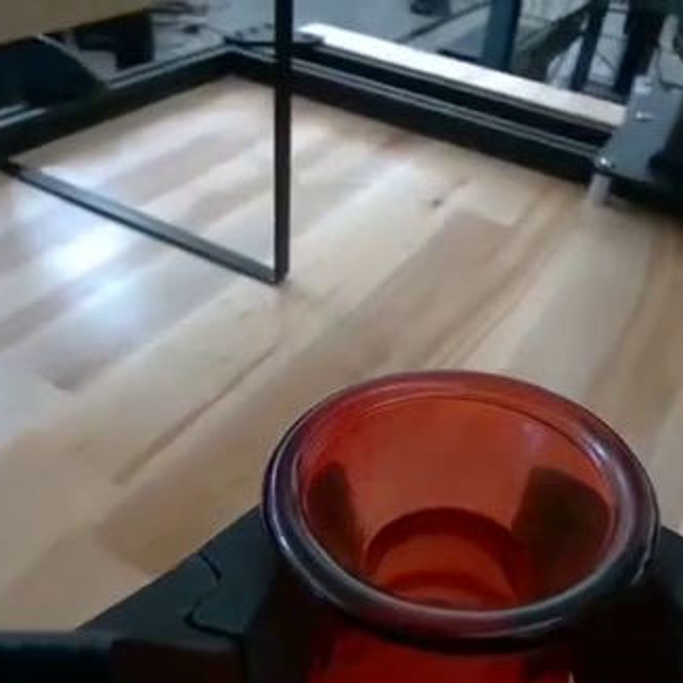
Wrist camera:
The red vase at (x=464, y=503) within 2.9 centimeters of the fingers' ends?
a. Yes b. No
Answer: a
